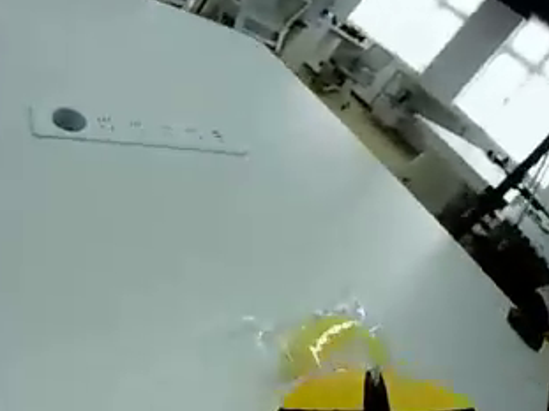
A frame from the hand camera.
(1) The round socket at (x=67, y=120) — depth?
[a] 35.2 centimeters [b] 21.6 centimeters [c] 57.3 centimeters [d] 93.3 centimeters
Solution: a
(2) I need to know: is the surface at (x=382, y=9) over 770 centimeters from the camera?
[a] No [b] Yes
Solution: a
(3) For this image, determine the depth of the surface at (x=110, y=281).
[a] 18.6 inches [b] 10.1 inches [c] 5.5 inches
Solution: b
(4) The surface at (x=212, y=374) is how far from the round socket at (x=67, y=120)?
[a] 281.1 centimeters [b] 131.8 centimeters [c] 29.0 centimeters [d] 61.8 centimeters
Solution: c
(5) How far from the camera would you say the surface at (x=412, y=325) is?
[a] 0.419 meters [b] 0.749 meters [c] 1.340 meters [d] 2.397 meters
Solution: a
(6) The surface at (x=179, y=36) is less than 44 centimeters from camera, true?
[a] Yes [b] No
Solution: b
